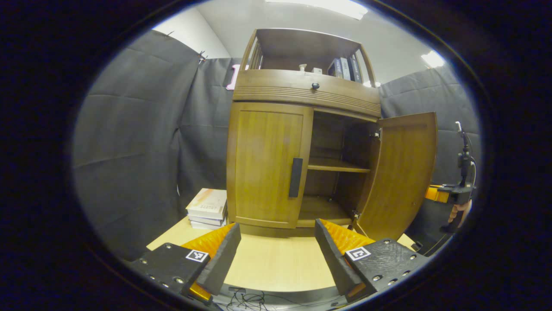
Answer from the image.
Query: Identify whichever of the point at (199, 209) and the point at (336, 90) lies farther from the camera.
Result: the point at (199, 209)
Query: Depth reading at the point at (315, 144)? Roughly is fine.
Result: 81 cm
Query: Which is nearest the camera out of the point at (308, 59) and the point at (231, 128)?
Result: the point at (231, 128)
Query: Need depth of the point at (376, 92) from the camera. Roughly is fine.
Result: 40 cm
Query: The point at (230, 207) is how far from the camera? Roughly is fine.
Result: 52 cm
